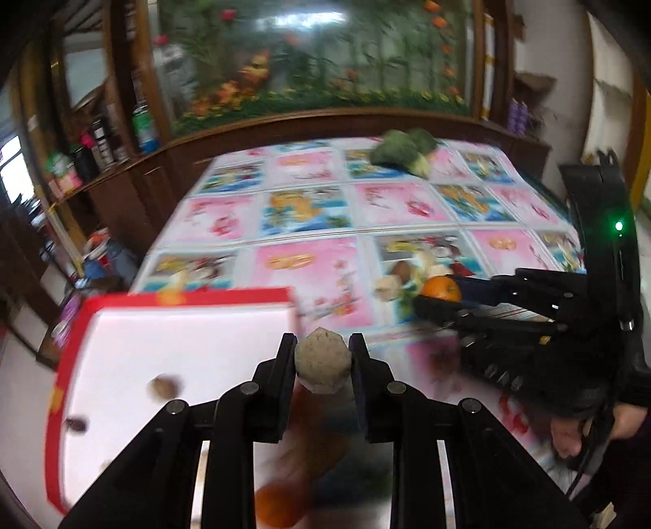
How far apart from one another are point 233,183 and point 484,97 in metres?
1.496

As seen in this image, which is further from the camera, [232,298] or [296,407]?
[232,298]

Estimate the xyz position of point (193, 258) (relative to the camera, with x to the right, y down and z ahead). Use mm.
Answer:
(-168, -22, 294)

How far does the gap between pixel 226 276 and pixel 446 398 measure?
0.836 ft

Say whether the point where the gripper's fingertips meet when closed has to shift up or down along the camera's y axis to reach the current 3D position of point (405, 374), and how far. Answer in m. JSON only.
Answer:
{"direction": "down", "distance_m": 0.045}

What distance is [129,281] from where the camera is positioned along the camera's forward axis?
1.229 metres

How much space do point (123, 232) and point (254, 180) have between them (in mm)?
1357

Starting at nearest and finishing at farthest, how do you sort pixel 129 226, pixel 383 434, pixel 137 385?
1. pixel 383 434
2. pixel 137 385
3. pixel 129 226

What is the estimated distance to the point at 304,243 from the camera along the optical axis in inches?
11.95

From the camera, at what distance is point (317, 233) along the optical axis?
0.315 meters

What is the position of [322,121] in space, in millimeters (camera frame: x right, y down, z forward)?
(-3, -753, 1065)

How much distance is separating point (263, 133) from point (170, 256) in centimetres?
104.2

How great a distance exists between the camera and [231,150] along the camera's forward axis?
1.122 metres

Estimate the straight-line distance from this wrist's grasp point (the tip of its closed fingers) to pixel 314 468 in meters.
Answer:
0.100

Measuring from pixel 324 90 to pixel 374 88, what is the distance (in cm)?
26.6

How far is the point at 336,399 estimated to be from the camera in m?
0.174

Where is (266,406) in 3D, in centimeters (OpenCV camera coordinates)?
(-1.8, 4.2, 7.1)

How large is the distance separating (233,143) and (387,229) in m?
1.130

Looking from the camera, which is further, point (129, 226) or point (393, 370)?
point (129, 226)

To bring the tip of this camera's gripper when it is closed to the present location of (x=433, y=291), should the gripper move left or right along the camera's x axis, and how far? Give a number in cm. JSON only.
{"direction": "right", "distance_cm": 7.9}

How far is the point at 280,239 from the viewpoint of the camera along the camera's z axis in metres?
0.311

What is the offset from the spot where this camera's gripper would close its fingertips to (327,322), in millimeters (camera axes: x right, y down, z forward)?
(4, 7, 95)

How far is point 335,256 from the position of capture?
284 millimetres

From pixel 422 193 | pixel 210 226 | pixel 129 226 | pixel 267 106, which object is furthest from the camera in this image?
pixel 129 226

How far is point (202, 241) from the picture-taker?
318mm

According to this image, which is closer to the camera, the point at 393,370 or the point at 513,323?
the point at 513,323

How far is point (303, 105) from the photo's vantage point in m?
1.071
